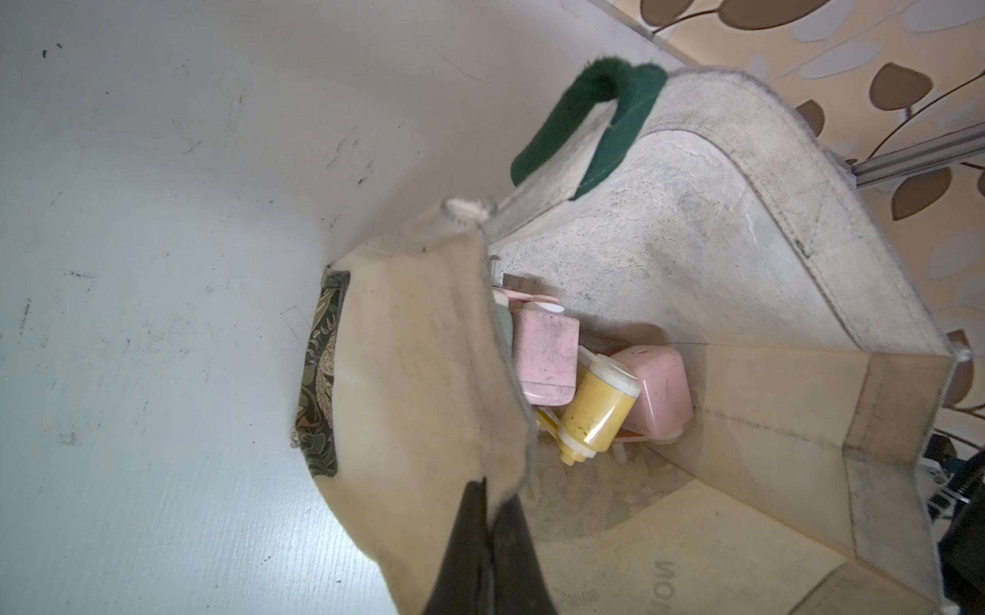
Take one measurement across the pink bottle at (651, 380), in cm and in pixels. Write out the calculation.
True size: about 8.2 cm
Edge pixels: (646, 346), (662, 443)
Size in the image = sqrt((662 - 646)^2 + (443 - 346)^2) = 98 px
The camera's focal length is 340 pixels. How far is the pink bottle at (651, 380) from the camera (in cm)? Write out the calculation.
Depth = focal length * true size / size in the image = 340 * 8.2 / 98 = 28.4 cm
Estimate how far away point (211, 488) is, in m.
0.23
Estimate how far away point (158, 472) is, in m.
0.23
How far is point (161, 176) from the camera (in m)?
0.23
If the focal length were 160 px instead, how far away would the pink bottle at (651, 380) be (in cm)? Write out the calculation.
Depth = focal length * true size / size in the image = 160 * 8.2 / 98 = 13.4 cm
